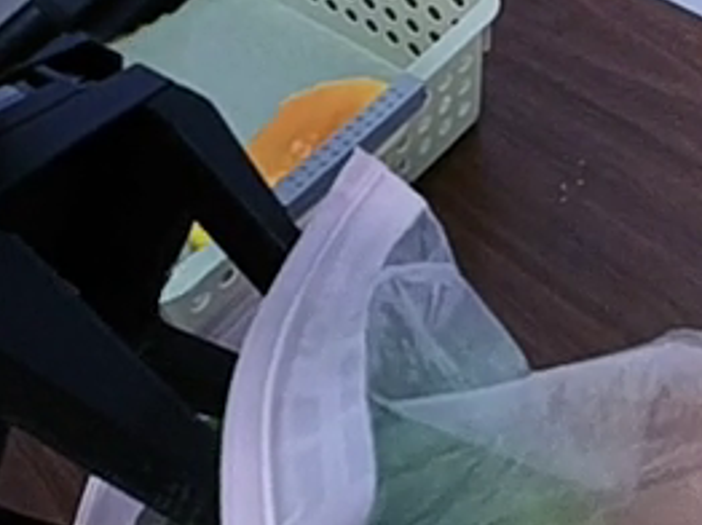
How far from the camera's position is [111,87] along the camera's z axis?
158 millimetres

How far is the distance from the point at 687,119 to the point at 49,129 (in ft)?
1.227

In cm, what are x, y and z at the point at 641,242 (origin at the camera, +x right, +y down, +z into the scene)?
(13.3, -0.8, 40.3)

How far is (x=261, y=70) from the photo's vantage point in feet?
1.592

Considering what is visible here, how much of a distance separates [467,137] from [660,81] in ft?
0.361

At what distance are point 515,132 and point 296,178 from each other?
150 millimetres

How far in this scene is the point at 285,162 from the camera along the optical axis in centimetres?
38.8

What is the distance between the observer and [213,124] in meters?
0.171

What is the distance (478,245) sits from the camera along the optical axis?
16.31 inches

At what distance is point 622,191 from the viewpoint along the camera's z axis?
42.0 centimetres

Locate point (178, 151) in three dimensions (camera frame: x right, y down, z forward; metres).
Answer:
(-0.032, -0.020, 0.165)

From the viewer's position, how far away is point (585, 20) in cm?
48.4

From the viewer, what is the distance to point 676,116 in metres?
0.440

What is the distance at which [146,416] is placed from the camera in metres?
0.114

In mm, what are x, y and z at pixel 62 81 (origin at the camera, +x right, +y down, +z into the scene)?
(-51, -32, 154)

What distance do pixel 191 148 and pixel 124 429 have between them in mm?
69
